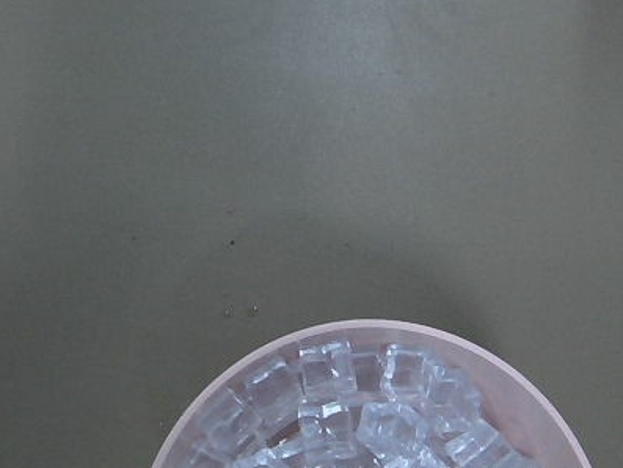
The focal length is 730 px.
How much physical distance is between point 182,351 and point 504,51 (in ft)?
0.83

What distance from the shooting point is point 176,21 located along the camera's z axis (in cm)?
41.6

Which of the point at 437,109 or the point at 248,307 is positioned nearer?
the point at 248,307

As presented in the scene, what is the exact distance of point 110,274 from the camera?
1.280 ft

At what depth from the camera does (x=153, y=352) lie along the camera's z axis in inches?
15.21

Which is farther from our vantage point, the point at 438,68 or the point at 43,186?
the point at 438,68

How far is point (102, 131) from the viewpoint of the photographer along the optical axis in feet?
1.32

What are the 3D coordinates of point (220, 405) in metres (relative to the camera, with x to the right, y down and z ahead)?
(-0.039, 0.074, 0.309)

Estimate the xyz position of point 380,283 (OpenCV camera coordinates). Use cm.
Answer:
(3.8, 2.8, 40.8)

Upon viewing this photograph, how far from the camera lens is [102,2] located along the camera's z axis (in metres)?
0.41

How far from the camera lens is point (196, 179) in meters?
0.40

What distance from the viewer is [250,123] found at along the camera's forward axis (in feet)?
1.35

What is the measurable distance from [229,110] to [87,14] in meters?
0.10

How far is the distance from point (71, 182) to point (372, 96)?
0.18 metres

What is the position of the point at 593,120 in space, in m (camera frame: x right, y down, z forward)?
(0.163, -0.066, 0.436)

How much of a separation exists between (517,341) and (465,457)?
0.10 meters

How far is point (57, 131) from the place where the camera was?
39.8 cm

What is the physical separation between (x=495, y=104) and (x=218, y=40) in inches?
6.43

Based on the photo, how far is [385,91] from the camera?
42.4 centimetres

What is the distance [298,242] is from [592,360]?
0.580ft

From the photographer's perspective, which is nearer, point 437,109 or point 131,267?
point 131,267
